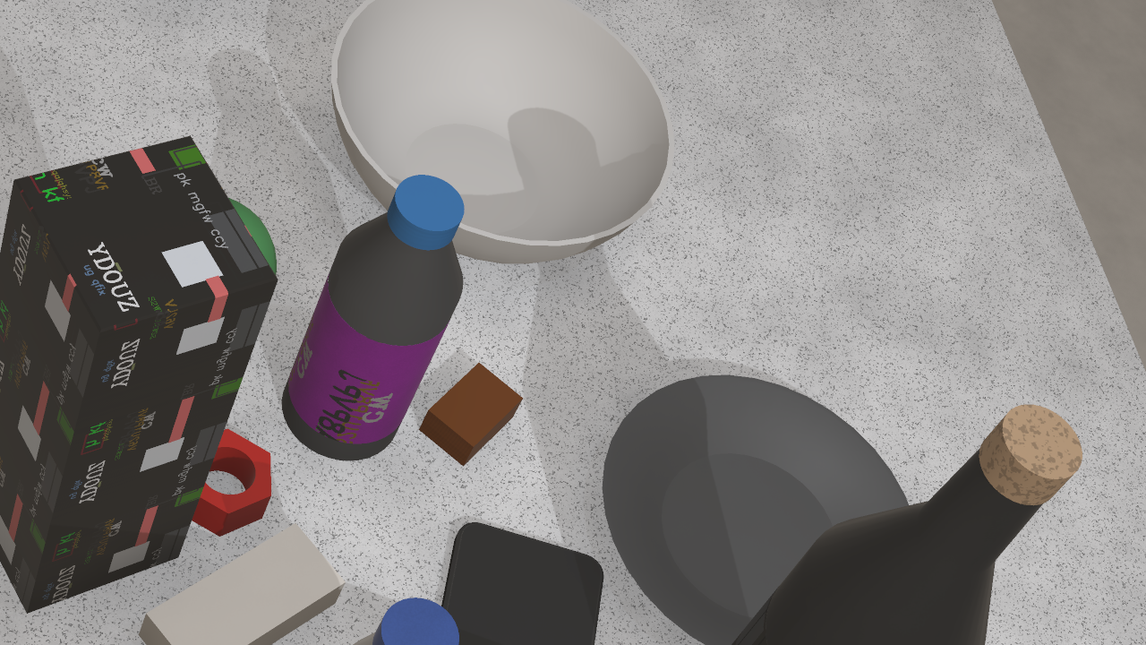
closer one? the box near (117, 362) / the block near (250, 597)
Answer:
Should be the box.
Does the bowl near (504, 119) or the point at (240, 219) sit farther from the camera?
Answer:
The bowl near (504, 119) sits farther back.
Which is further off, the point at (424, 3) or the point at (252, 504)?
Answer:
The farther one is the point at (424, 3).
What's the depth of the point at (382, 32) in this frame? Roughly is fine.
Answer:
I'd estimate 109 centimeters.
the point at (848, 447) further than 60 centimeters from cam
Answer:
yes
